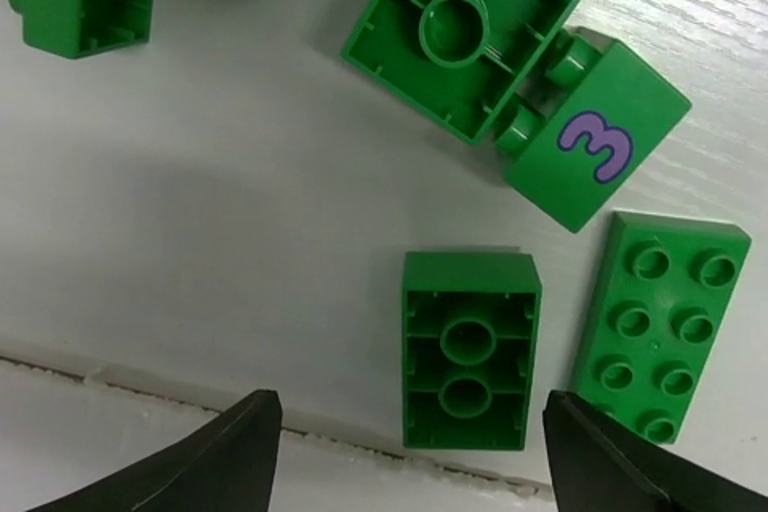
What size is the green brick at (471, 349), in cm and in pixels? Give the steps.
Actual size ≈ 5.0 cm
Opposite edges: (471, 253), (471, 448)
Apparent size = 448 - 253 = 195 px
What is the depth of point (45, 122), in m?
0.15
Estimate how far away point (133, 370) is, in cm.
17.9
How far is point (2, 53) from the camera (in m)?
0.14
